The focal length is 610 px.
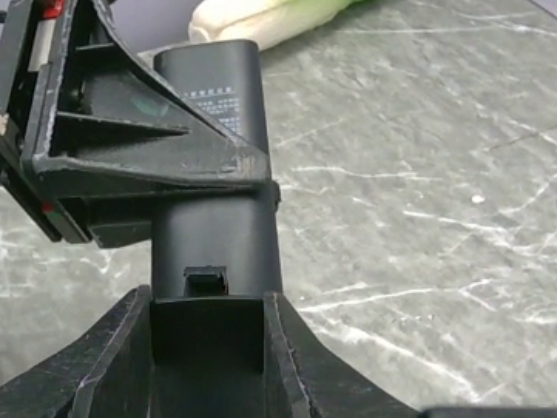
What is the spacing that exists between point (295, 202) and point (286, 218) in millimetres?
20

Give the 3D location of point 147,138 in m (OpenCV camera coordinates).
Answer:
(-0.050, -0.027, 0.229)

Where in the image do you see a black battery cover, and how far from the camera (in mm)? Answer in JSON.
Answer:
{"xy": [207, 397], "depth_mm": 153}

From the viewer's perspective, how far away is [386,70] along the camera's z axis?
659mm

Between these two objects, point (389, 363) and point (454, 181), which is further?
point (454, 181)

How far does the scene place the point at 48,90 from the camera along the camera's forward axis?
0.223 meters

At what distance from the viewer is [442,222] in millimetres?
518

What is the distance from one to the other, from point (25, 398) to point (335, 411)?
0.136ft

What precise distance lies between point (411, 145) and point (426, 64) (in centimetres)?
13.7

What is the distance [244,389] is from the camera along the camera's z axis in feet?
0.505

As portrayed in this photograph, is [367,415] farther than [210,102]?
No

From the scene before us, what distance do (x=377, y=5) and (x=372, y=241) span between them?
367mm

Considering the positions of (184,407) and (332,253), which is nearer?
(184,407)

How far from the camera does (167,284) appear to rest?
209 millimetres

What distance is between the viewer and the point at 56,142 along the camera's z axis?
0.216m

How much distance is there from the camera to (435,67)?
2.186 feet

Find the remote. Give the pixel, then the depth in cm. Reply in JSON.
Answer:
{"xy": [215, 241], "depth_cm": 21.3}

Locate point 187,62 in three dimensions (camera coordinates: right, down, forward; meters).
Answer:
(-0.039, -0.062, 0.257)

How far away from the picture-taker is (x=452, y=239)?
50.6cm
